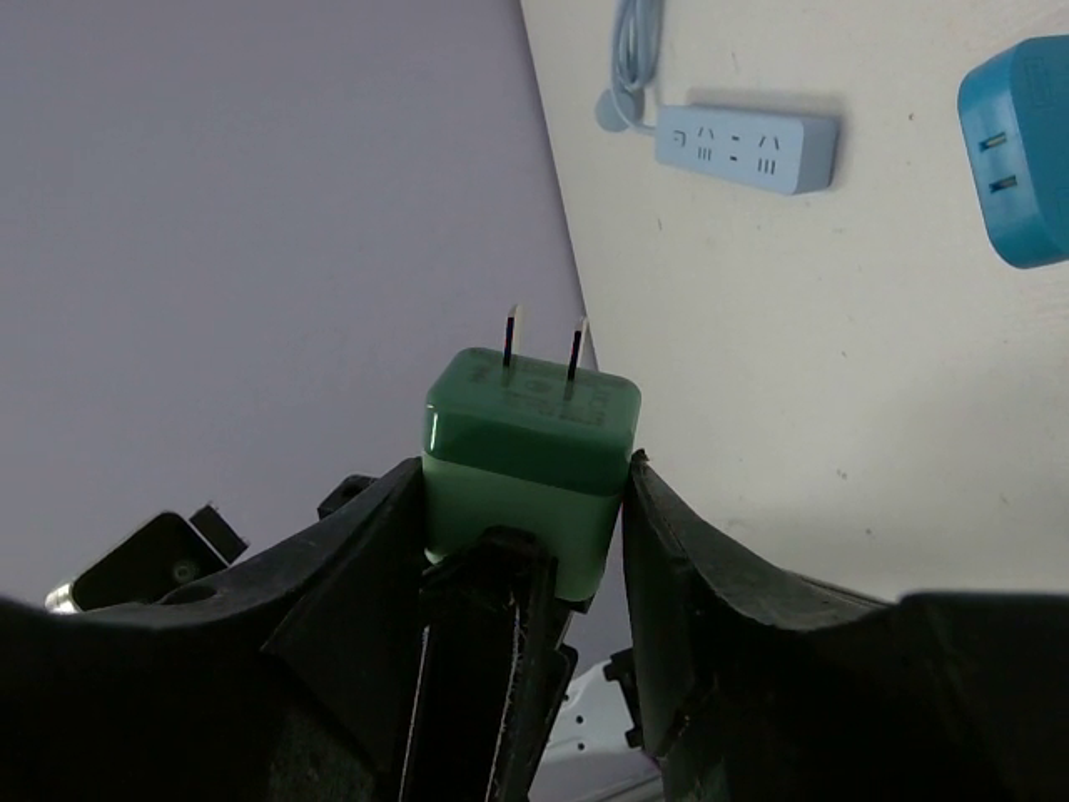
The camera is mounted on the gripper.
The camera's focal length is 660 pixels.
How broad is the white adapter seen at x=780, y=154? 0.043 m.
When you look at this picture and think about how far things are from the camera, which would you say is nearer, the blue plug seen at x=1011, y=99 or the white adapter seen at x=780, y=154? The blue plug.
